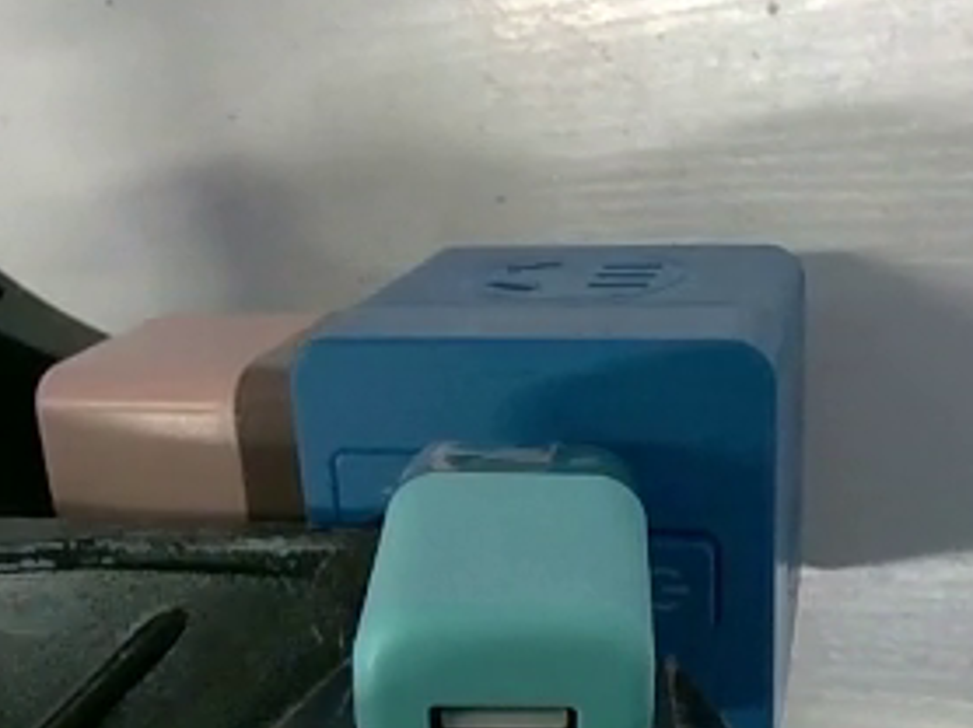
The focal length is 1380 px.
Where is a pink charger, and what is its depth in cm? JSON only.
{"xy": [166, 421], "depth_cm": 18.2}
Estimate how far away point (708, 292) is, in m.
0.175
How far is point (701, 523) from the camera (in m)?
0.156
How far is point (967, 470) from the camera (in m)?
0.215
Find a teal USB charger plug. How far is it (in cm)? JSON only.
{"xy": [502, 666], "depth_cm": 11.7}
